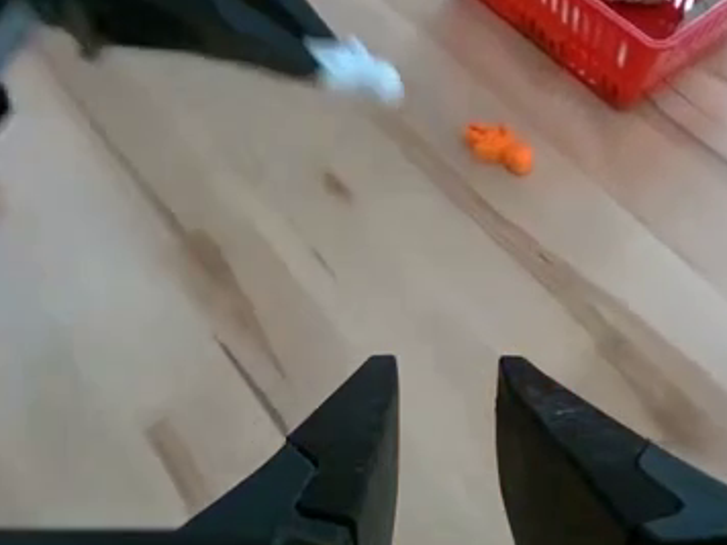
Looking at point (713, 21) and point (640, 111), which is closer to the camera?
point (713, 21)

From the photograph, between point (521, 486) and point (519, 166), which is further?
point (519, 166)

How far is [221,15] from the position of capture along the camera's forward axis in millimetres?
211

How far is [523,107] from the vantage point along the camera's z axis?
32.3cm

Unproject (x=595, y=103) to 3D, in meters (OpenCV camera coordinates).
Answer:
(0.113, -0.082, 0.320)

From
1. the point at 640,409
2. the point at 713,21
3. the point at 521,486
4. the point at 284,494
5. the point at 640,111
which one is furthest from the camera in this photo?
the point at 640,111

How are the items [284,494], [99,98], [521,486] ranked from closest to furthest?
[284,494] < [521,486] < [99,98]

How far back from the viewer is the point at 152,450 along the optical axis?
26.4 cm

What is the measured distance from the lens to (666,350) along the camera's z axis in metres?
0.259

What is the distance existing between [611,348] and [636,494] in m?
0.212

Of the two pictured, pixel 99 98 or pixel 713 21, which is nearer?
pixel 713 21

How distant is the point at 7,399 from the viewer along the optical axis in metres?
0.281

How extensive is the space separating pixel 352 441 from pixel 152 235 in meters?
0.257

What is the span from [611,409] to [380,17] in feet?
0.777

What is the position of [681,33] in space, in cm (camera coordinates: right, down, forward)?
(12.7, -9.5, 26.0)

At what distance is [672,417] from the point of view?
0.246 m

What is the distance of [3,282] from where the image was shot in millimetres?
308

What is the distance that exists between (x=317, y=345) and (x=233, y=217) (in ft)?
0.253

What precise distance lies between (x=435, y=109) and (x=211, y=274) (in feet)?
0.441

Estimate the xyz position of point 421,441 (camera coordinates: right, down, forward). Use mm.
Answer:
(23, 65, 253)

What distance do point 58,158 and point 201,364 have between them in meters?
0.141

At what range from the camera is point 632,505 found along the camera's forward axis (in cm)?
6.2

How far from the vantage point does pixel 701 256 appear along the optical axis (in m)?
0.276
